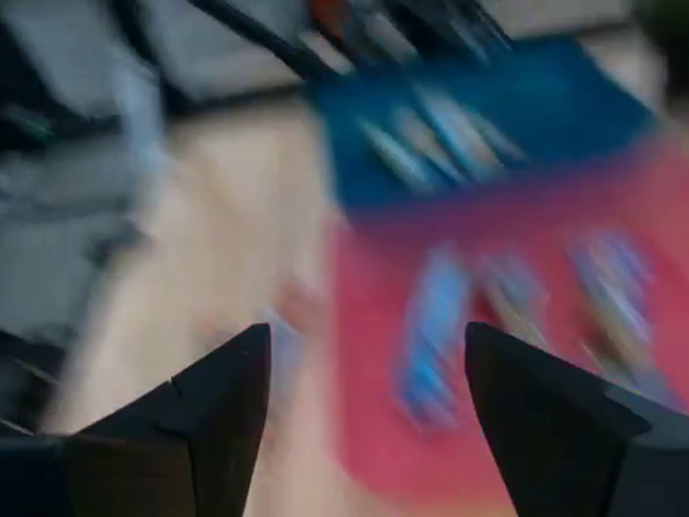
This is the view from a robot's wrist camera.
What depth would a depth sensor at the camera report for the spot at pixel 544,252, in mm? Roughly is fine. -> approximately 352 mm
Of the two, the spot at pixel 187,264 and the spot at pixel 320,401, which is closest to the camera? -> the spot at pixel 320,401
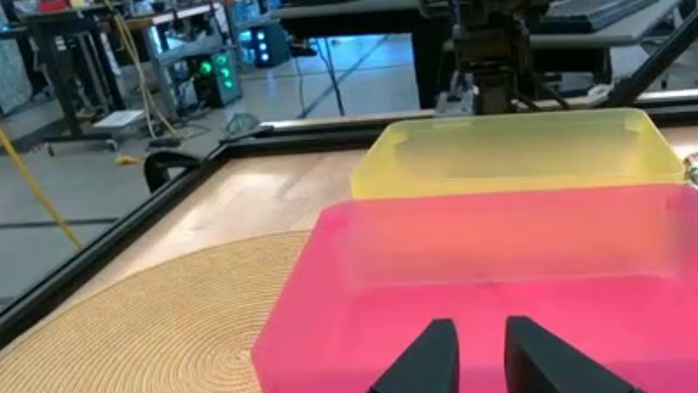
What depth would a depth sensor at the camera report for the spot at pixel 321,292, in mm? Roughly is fine. -> approximately 352 mm
Of the two, the spot at pixel 595,355 and the spot at pixel 9,56, which is closest to the camera? -> the spot at pixel 595,355
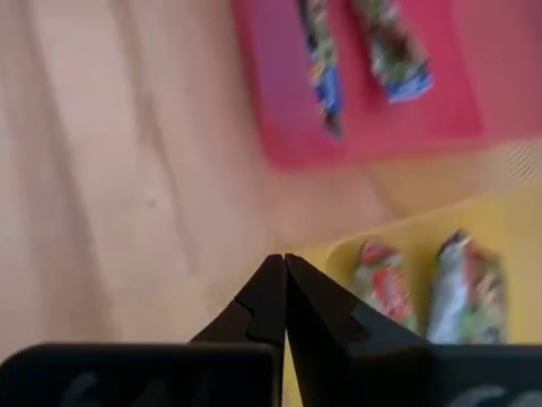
What depth would a depth sensor at the camera report for the spot at pixel 88,24, in mm? Roughly is fine. -> approximately 193 mm
Of the two, the spot at pixel 539,190 and the spot at pixel 168,19, which is closest to the camera? -> the spot at pixel 168,19
